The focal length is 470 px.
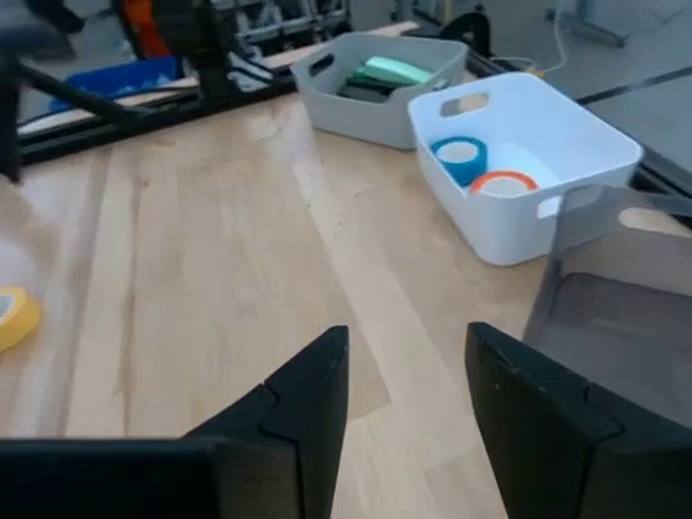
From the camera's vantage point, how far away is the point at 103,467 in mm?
35

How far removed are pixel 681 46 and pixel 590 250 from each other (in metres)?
3.134

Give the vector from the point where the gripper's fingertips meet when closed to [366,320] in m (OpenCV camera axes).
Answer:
(0.004, 0.032, 0.275)

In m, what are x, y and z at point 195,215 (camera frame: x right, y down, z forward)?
(-0.171, -0.050, 0.533)

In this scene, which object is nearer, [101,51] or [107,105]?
[107,105]

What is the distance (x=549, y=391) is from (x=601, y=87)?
9.494 ft

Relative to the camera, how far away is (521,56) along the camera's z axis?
2873mm

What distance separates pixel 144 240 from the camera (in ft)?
1.683

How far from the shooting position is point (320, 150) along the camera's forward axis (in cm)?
59.4

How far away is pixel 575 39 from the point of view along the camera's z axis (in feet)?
9.631

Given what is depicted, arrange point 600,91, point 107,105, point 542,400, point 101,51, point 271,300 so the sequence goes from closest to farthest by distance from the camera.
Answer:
point 542,400, point 271,300, point 107,105, point 600,91, point 101,51

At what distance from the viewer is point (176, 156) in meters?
0.645

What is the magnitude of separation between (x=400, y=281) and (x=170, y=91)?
59.7 cm

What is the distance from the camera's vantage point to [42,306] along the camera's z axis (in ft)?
1.511

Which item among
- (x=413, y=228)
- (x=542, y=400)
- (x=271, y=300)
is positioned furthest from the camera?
(x=413, y=228)

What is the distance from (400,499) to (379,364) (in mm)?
99

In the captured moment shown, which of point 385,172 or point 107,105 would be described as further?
point 107,105

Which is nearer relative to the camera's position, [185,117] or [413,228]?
[413,228]

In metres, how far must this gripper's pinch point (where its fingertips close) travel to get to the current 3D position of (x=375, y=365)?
0.250

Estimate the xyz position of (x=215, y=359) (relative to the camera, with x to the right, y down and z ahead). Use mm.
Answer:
(-106, 81, 379)

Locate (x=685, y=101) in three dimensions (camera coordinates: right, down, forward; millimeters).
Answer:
(1663, -773, 2211)

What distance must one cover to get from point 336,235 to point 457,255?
122 mm

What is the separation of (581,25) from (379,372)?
11.297 ft

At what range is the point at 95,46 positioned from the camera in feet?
8.715

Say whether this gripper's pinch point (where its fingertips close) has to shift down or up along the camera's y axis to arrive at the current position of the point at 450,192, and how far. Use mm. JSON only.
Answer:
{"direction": "up", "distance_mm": 81}

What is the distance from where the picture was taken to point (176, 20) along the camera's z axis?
62.5 cm

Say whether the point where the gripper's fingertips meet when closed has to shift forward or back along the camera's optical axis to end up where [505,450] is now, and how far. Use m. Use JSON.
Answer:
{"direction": "back", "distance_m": 0.027}
